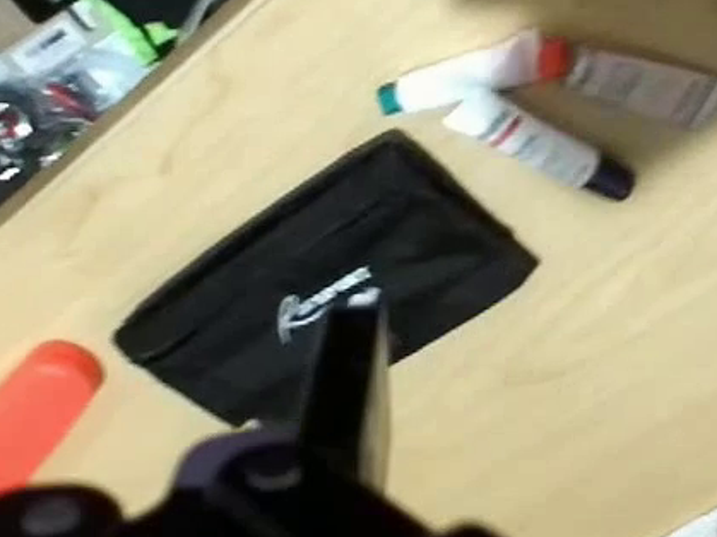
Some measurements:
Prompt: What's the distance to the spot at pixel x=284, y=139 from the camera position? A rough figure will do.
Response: It's roughly 52 cm from the lens.

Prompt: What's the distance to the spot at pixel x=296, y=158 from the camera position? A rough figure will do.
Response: It's roughly 53 cm from the lens.

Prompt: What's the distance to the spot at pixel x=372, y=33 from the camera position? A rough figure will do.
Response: It's roughly 49 cm from the lens.

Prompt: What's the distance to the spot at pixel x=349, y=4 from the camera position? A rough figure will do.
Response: It's roughly 48 cm from the lens.

